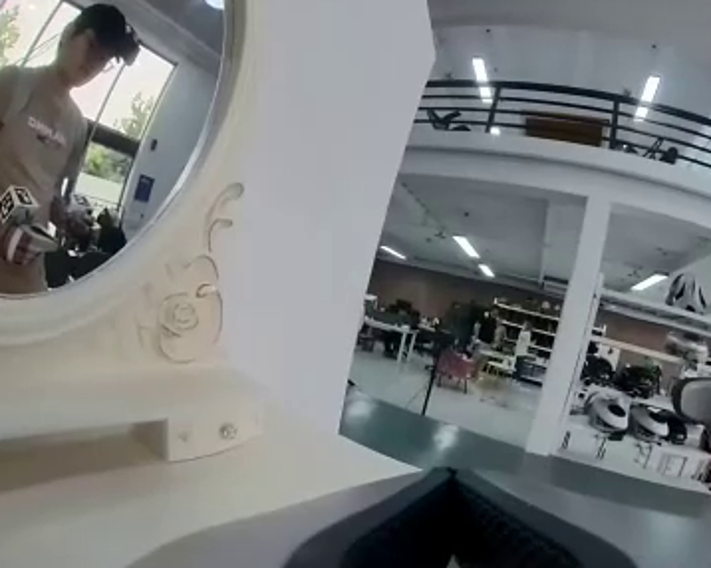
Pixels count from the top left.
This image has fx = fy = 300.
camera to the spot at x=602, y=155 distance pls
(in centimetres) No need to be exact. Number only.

198

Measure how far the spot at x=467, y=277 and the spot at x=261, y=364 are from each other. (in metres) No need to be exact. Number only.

4.46

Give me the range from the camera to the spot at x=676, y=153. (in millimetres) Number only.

1841

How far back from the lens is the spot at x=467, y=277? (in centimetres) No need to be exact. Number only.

463

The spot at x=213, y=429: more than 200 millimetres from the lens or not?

Yes.

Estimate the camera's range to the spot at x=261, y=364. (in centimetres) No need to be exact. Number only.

66

